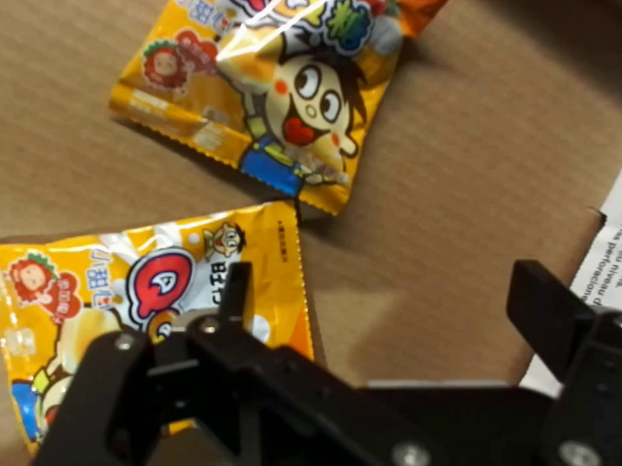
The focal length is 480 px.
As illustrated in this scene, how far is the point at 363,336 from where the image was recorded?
0.680ft

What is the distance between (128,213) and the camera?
175mm

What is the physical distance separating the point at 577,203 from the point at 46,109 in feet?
0.743

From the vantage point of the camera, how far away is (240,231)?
17.9 centimetres

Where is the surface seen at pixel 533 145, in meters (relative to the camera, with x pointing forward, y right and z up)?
(0.214, 0.098, 0.039)

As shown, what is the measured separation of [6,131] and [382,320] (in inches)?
6.35

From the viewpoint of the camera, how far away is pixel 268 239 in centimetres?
18.4

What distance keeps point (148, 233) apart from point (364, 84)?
9.9 cm

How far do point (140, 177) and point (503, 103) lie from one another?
0.153m

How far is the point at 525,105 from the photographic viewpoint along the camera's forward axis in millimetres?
210

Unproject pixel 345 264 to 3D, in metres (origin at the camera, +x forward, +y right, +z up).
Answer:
(0.200, 0.014, -0.013)

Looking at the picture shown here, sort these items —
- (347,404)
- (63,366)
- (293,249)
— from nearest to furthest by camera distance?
(347,404) → (63,366) → (293,249)

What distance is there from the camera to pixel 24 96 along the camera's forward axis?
16.0 cm

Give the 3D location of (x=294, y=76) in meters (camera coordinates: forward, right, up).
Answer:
(0.169, -0.006, 0.056)

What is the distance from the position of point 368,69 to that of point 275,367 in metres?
0.129

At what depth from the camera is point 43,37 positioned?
15.9 centimetres

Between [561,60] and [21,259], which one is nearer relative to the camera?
[21,259]

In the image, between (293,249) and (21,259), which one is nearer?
(21,259)

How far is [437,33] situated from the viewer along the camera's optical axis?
19.5cm

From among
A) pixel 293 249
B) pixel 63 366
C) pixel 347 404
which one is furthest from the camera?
pixel 293 249

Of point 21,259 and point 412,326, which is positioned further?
point 412,326

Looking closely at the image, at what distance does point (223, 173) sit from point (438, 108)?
0.306 ft

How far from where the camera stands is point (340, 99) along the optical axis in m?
0.179
